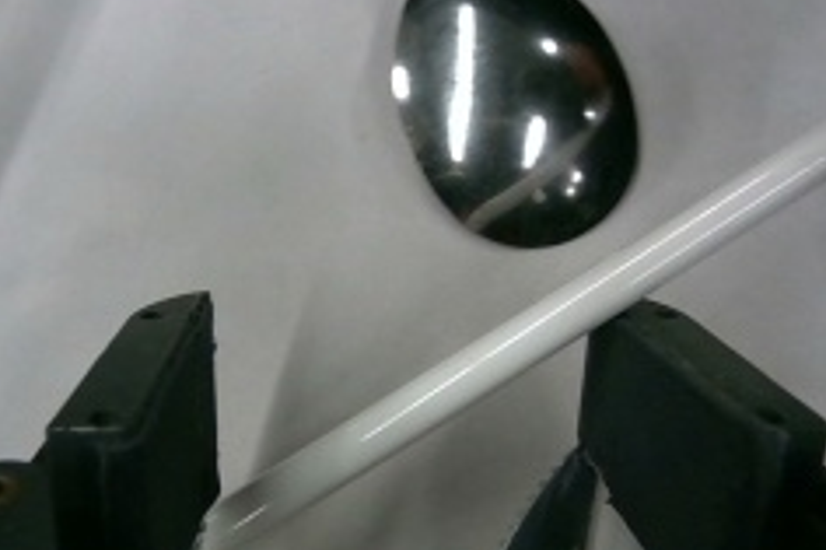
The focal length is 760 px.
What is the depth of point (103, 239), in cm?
13.8
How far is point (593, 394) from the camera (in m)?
0.091
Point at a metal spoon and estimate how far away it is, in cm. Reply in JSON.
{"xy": [505, 75], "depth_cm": 12.4}
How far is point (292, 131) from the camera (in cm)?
14.0
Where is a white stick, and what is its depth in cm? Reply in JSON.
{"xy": [397, 422], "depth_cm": 8.7}
